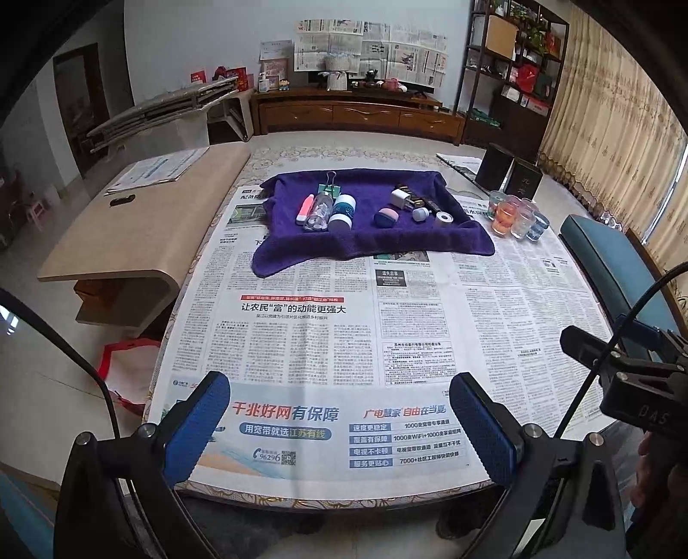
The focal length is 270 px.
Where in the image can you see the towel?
[369,241]

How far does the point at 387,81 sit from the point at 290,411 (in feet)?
7.70

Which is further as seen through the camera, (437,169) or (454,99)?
(454,99)

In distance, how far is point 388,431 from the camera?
239mm

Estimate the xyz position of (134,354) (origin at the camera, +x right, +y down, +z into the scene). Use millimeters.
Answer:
(-475, 126, 466)

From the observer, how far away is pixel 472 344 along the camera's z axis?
0.30 m

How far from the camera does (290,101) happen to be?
1673 mm

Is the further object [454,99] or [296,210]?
[454,99]

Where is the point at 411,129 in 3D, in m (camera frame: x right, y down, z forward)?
(0.620, -1.466, 1.885)

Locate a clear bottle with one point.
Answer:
(318,211)

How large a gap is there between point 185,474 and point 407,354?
26.5 centimetres

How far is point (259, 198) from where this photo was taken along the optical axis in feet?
1.58

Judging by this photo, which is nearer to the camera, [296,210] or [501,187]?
[296,210]

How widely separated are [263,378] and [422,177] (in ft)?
1.61

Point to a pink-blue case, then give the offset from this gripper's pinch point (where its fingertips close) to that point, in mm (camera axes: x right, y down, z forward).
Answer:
(385,216), offset (74, -168, 278)

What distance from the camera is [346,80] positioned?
5.180 feet

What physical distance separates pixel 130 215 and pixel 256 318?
369 millimetres

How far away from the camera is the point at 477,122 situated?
1802 millimetres

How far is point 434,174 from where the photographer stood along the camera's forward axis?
0.49 m

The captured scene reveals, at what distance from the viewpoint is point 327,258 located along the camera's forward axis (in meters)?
0.38
